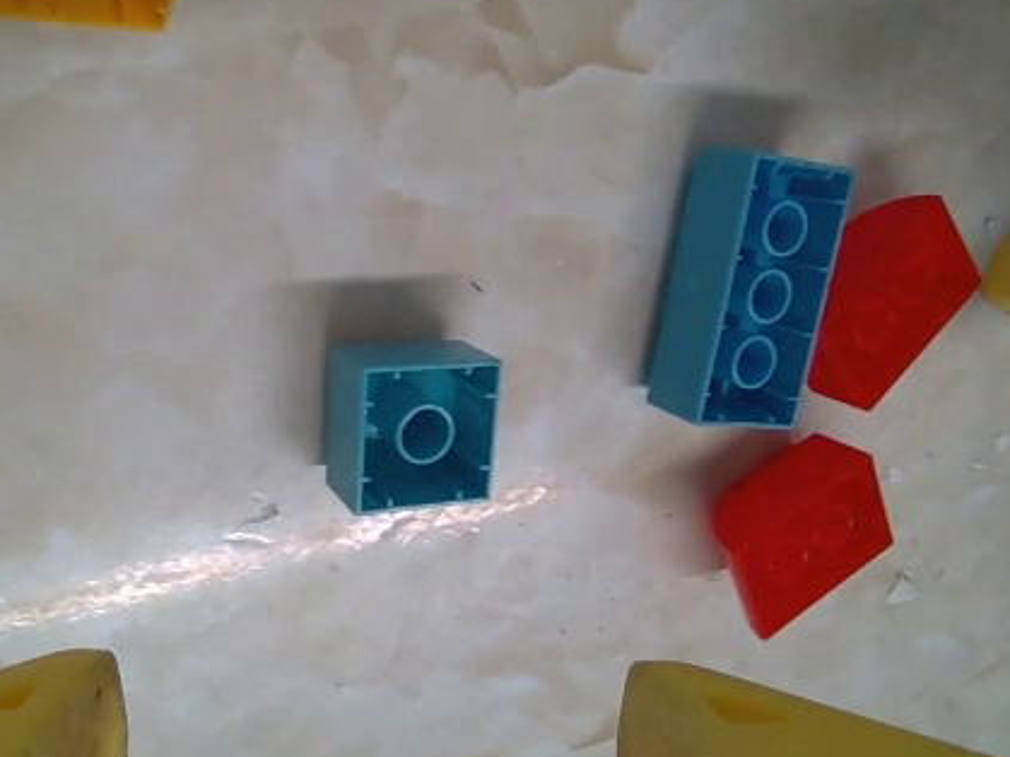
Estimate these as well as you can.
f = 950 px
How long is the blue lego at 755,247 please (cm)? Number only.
6.4

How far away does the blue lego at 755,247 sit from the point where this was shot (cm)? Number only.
21.8

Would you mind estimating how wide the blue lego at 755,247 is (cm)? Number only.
3.6

